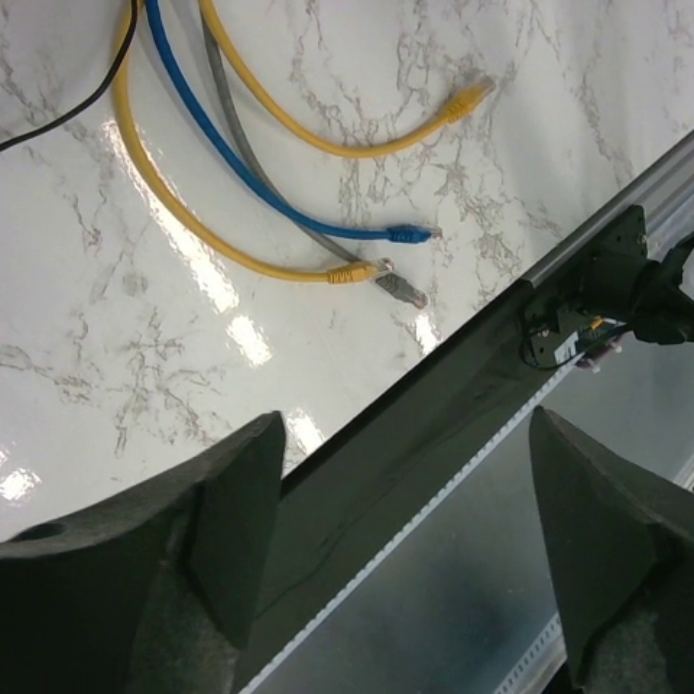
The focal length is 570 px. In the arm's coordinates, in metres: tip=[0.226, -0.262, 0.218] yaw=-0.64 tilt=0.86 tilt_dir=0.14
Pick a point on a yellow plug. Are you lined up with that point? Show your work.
Yellow plug: at (470, 97)
Going straight down, the gripper lands at: (159, 290)
Offset right in the picture ≈ 0.217 m
Offset up in the picture ≈ 0.107 m
Picture right, in the arm's axes = (cos(yaw), sin(yaw)) = (cos(-0.64), sin(-0.64)) = (0.802, -0.597)
Picture up, in the arm's axes = (-sin(yaw), cos(yaw)) = (0.597, 0.802)
Move = offset right * picture right + offset up * picture up = 0.217 * (0.802, -0.597) + 0.107 * (0.597, 0.802) = (0.238, -0.044) m
New position = tip + move = (0.226, -0.262) + (0.238, -0.044) = (0.464, -0.306) m
Distance to move = sqrt(0.238^2 + (-0.044)^2) = 0.242 m
Lined up (within 0.02 m)? 0.242 >= 0.02, so no
